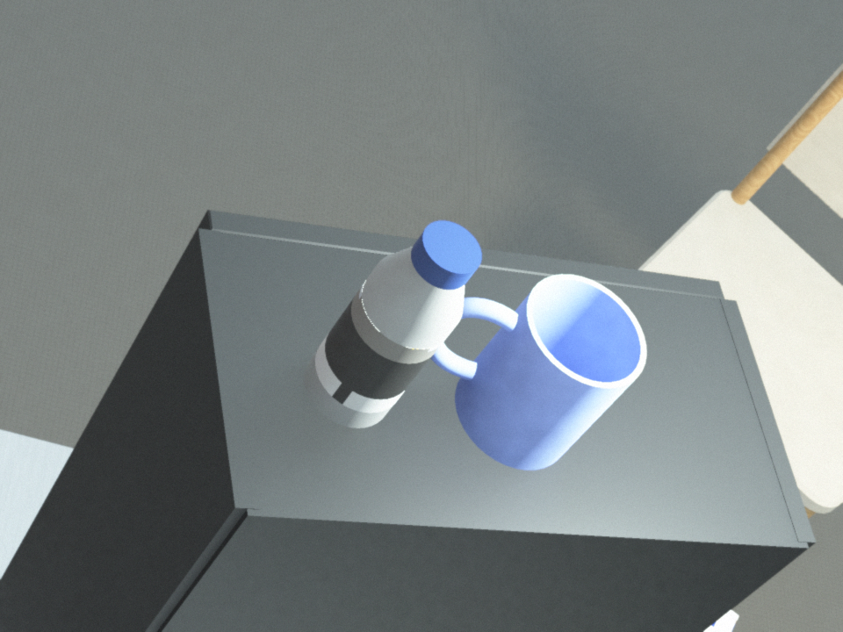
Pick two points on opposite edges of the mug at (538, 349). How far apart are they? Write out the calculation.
Real size ~ 10.2 cm
Endpoints: (463, 428), (601, 285)
Size in the image = sqrt((601 - 463)**2 + (428 - 285)**2) = 199 px
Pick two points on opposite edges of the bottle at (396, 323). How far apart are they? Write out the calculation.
Real size ~ 4.7 cm
Endpoints: (356, 293), (435, 352)
Size in the image = sqrt((435 - 356)**2 + (352 - 293)**2) = 99 px
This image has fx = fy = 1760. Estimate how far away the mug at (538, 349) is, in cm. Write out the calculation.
Depth = focal length * real size / size in the image = 1760 * 10.2 / 199 = 90.2 cm
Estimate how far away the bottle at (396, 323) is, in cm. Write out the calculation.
Depth = focal length * real size / size in the image = 1760 * 4.7 / 99 = 83.6 cm
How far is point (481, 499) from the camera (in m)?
0.885
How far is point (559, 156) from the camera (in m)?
3.384
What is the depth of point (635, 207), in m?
3.395
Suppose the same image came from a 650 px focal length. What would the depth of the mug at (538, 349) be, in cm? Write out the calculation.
Depth = focal length * real size / size in the image = 650 * 10.2 / 199 = 33.3 cm
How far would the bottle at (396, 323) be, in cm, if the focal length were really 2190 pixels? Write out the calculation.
Depth = focal length * real size / size in the image = 2190 * 4.7 / 99 = 104.0 cm
